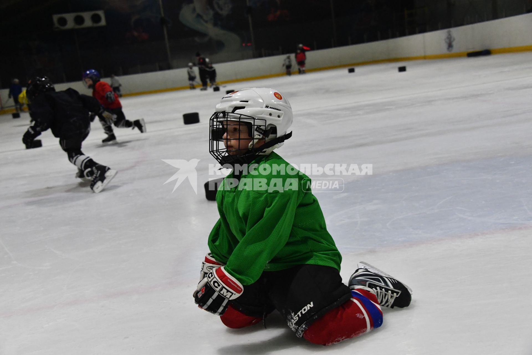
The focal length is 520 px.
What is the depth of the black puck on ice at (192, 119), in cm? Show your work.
Opposite edges: (183, 119), (199, 117)
Physical span ≈ 23.2 cm
Span in the image = √((199 − 183)² + (119 − 117)²) = 16 px
Distance = focal length × physical span ÷ span in the image = 520 × 23.2 ÷ 16 = 754.0 cm
